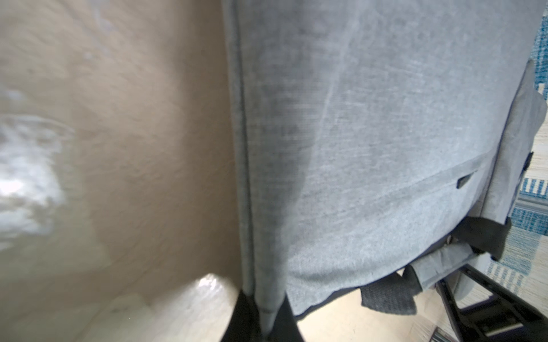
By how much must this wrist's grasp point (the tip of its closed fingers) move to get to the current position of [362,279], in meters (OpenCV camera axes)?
(0.070, 0.028, 0.047)

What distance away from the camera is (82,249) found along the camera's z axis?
2.47 inches

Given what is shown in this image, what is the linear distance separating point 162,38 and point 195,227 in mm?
66

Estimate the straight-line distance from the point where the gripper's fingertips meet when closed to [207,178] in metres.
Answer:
0.055

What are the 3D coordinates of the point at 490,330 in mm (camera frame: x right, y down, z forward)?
(207, 142, 178)

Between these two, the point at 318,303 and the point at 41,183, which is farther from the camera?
the point at 318,303

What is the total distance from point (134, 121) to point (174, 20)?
33mm

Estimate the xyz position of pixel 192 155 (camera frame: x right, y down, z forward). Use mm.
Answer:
(-29, -4, 74)

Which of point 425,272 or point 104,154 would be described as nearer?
point 104,154

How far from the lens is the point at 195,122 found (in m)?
0.071

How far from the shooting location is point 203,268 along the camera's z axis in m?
0.088

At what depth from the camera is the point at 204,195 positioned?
0.080 m

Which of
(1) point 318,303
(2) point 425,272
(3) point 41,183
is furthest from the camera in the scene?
(2) point 425,272

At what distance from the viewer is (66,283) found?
0.062 metres

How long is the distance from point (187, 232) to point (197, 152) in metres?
0.032

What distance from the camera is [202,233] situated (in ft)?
0.275

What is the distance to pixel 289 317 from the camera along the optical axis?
0.066 metres

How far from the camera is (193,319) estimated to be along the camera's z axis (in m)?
0.089

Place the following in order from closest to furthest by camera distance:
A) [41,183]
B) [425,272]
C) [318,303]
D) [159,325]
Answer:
1. [41,183]
2. [159,325]
3. [318,303]
4. [425,272]

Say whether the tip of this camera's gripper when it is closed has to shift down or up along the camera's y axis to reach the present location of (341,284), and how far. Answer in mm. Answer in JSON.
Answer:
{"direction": "down", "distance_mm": 22}

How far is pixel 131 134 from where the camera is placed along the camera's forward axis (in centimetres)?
6.3

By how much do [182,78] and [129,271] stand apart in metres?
0.069

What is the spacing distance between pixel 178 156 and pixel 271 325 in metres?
0.064

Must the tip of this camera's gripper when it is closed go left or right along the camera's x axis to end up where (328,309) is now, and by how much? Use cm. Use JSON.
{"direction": "right", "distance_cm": 4.6}

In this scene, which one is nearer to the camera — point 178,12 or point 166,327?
point 178,12

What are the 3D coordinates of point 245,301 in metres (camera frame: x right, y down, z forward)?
(-0.008, 0.047, 0.072)

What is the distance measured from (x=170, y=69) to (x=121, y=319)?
0.089 meters
